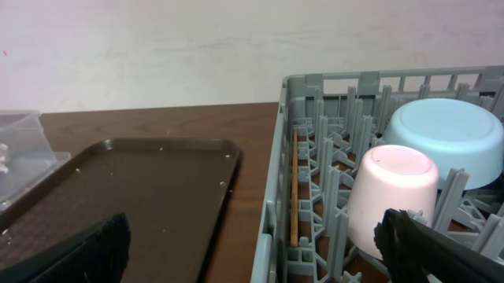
Query: How far is the chopstick @ <294, 185> laterally from where the fingertips are in inches? Round it. Leave out the unit. Positive means right.
Result: 2
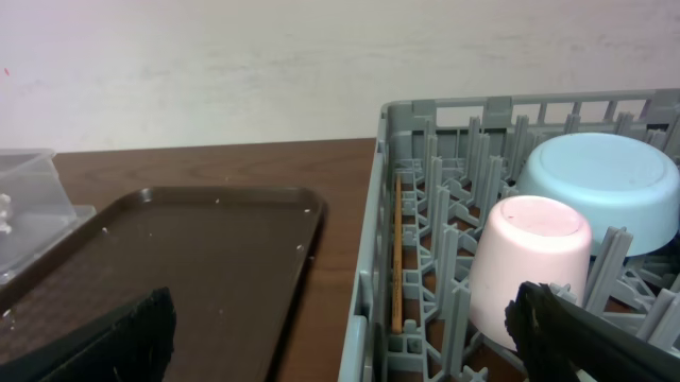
Query: How far is the chopstick @ <396, 249> laterally from where the fingertips are in inches? Round it. Leave out the unit. Positive means right.
Result: 2
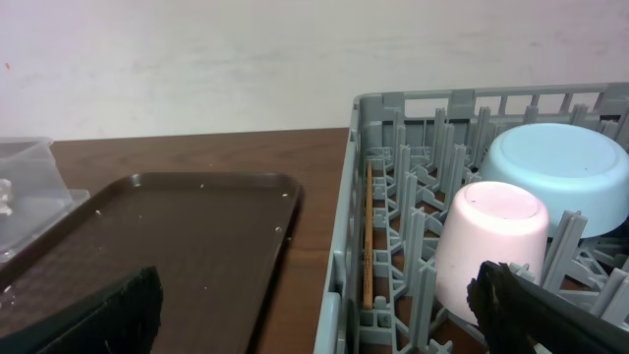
Query: How far is the chopstick @ <369, 231> laterally from where the fingertips are in inches? Round it. Leave out the unit. Count right as positive.
Result: 2
